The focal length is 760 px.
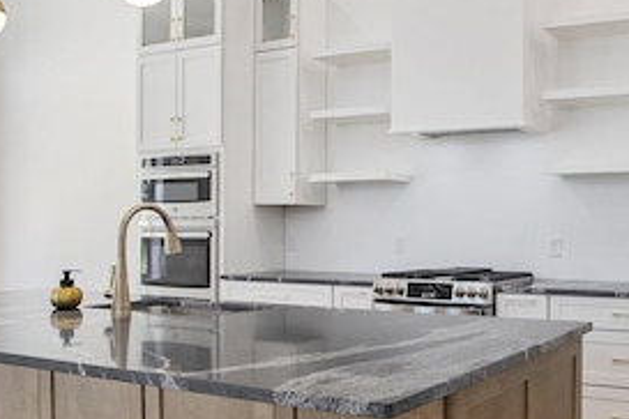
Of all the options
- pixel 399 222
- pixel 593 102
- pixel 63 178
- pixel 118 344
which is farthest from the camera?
pixel 63 178

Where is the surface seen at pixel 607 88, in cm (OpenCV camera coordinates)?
(150, -63, 374)

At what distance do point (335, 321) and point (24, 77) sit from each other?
5.55 metres

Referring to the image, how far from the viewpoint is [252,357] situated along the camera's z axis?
180cm

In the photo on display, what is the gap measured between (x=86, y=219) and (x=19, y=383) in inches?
175

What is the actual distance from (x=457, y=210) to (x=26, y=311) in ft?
8.29

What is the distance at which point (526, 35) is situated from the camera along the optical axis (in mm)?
3916

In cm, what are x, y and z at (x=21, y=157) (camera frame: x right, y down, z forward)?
(-238, -42, 716)

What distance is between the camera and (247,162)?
17.1 ft

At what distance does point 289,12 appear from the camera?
5161 mm

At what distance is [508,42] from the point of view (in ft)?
13.0

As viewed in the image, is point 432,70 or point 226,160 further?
point 226,160

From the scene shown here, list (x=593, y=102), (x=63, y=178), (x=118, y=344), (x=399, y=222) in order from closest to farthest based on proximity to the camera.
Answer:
(x=118, y=344) → (x=593, y=102) → (x=399, y=222) → (x=63, y=178)

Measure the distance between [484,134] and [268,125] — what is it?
147 centimetres

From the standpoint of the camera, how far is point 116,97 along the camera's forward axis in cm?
654

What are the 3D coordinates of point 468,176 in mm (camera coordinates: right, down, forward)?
(941, -204, 4571)

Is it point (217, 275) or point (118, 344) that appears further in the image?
point (217, 275)

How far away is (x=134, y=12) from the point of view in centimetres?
637

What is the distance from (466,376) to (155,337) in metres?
1.03

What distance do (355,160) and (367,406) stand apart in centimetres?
388

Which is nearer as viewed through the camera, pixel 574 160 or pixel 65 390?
pixel 65 390

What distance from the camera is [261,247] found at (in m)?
5.27

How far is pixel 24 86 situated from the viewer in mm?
7153
